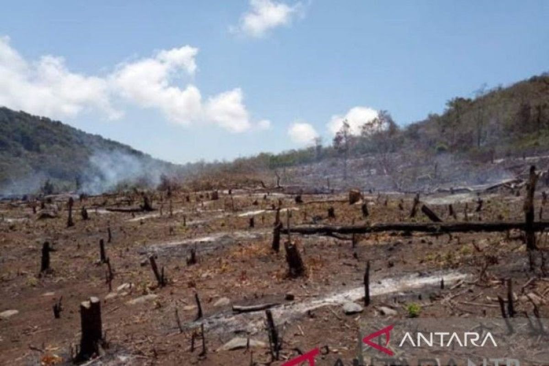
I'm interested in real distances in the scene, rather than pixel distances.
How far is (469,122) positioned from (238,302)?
47.8 m

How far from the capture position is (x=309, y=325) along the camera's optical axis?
657 centimetres

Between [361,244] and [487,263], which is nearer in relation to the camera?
[487,263]

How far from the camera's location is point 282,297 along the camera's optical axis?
26.4 ft

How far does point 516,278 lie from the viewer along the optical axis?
722 cm

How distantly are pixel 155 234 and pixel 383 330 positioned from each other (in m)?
12.2

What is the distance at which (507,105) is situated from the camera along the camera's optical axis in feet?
165

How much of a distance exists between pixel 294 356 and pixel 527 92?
56.2 meters

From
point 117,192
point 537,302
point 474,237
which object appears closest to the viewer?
point 537,302

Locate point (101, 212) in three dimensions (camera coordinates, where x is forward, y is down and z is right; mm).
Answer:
(23844, 1566, -9191)

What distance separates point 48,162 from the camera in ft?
230

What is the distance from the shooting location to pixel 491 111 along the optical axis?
4934cm

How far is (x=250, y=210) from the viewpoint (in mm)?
21109

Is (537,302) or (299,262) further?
(299,262)

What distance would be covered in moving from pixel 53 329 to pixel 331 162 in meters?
41.9

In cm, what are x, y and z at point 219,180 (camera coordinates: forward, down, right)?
(3803, -25, -463)

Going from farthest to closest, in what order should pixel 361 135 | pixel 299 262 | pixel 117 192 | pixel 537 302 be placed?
pixel 361 135 → pixel 117 192 → pixel 299 262 → pixel 537 302

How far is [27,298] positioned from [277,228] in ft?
20.1

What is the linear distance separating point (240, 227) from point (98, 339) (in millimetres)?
9901

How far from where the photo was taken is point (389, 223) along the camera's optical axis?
41.2 feet

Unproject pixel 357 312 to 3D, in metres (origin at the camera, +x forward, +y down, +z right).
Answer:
(6.80, 1.96, 1.25)

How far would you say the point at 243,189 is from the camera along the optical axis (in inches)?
1300

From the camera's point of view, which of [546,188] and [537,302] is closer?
[537,302]
